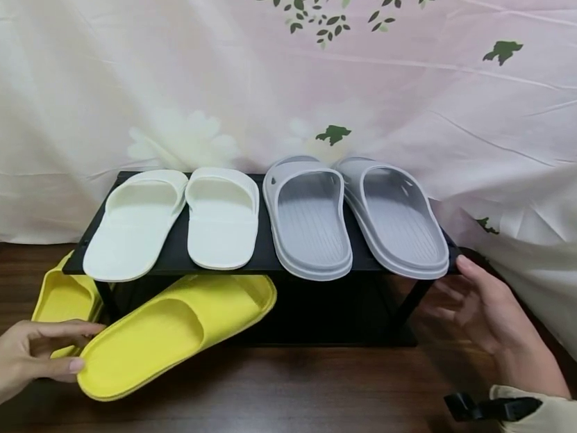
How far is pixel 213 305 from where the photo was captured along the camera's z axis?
34.4 cm

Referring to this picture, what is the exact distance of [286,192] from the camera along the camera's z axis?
478 millimetres

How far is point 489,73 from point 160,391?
2.096 ft

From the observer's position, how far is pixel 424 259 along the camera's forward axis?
0.377 m

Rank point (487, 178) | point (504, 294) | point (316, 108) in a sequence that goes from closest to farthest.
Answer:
point (504, 294) < point (316, 108) < point (487, 178)

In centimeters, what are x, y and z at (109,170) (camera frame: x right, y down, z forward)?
(-27.7, -7.9, 46.7)

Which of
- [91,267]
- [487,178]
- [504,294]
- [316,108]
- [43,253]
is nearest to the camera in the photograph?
[91,267]

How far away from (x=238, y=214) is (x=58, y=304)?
337 millimetres

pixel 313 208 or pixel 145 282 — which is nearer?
pixel 313 208

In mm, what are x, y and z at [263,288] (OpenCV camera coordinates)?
(-33, 105, 420)

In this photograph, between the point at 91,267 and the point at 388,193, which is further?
the point at 388,193

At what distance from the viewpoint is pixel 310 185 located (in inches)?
19.57

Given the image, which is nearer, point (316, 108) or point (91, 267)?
point (91, 267)

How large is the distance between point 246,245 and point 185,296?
92 mm

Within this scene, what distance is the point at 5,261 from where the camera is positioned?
535mm

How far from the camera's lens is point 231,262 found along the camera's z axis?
0.345 meters

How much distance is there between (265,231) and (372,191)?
19.4cm

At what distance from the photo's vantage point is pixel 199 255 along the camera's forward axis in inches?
13.55

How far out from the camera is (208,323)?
338 mm

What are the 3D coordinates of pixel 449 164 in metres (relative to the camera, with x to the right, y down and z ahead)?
(0.245, -0.088, 0.522)

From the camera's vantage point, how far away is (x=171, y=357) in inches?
13.74

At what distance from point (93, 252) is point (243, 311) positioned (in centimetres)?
18.3

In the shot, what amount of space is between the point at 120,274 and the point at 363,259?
0.903 ft
